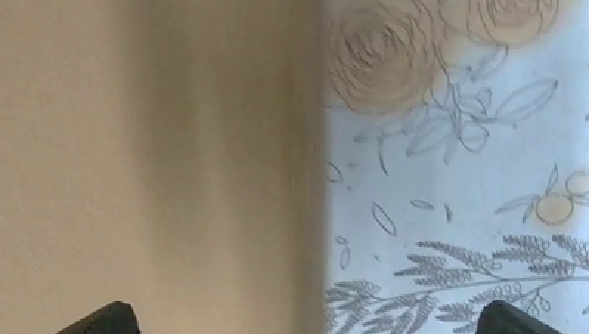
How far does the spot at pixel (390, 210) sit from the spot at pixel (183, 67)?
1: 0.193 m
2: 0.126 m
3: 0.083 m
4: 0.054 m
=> 3
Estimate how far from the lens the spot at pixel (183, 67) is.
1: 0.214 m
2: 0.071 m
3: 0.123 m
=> 1
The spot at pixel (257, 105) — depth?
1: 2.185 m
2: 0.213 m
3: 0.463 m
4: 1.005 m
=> 2
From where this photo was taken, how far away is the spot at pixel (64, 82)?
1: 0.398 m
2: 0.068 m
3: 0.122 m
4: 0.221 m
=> 4
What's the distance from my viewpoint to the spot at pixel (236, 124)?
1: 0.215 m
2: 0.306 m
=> 1
